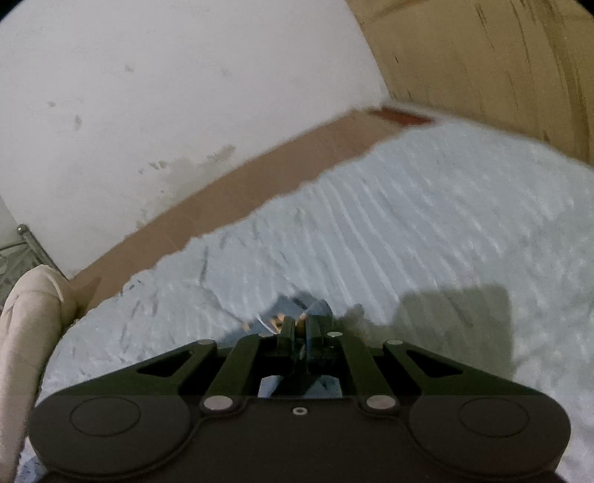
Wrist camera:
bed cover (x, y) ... 408,223
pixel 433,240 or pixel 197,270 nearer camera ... pixel 433,240
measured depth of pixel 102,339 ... 17 in
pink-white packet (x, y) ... not found
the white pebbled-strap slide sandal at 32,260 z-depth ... white pebbled-strap slide sandal not visible
